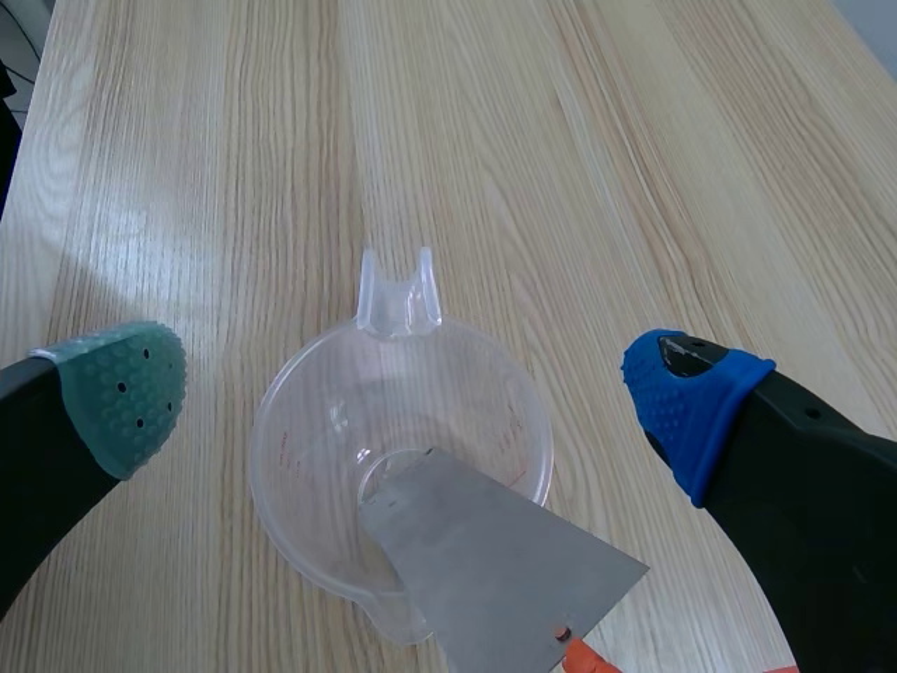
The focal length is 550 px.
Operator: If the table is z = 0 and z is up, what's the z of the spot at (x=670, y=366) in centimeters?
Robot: Roughly 17.0 centimetres
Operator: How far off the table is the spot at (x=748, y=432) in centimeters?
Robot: Roughly 18.0 centimetres
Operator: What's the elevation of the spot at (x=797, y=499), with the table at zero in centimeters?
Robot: Roughly 18.6 centimetres
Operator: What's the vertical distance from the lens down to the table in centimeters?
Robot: Roughly 25.9 centimetres
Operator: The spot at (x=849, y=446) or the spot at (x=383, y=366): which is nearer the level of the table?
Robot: The spot at (x=383, y=366)
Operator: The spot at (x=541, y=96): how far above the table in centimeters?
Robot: Roughly 0.0 centimetres
